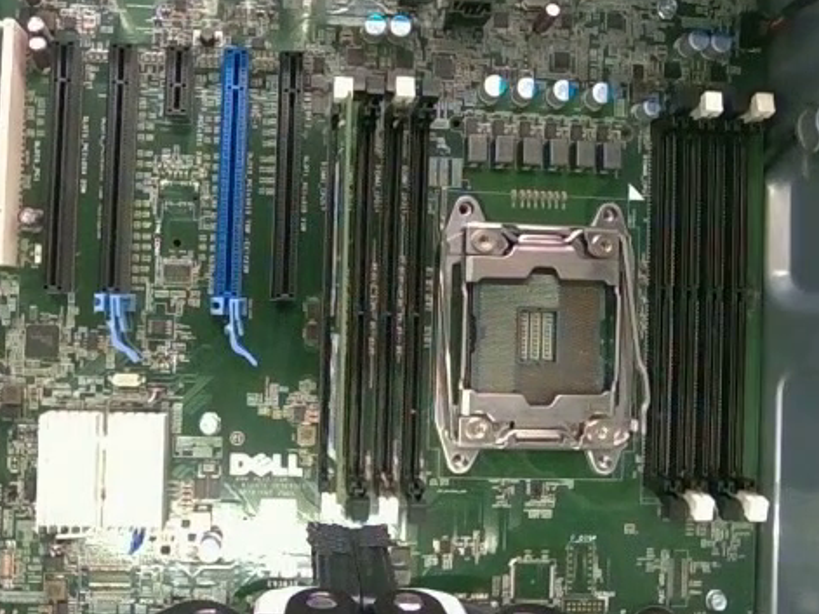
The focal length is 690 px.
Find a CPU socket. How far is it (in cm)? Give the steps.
Location: (539, 369)
Edges: (540, 448), (543, 226)
Apparent size = √((543 - 540)² + (448 - 226)²) = 222 px
Actual size ≈ 8.3 cm
Depth = focal length · actual size / apparent size = 690 · 8.3 / 222 = 25.8 cm
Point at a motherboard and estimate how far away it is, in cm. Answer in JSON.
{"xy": [315, 239], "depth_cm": 25.6}
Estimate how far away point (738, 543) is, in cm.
26.4
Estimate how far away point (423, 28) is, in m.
0.261
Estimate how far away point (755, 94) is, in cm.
24.9
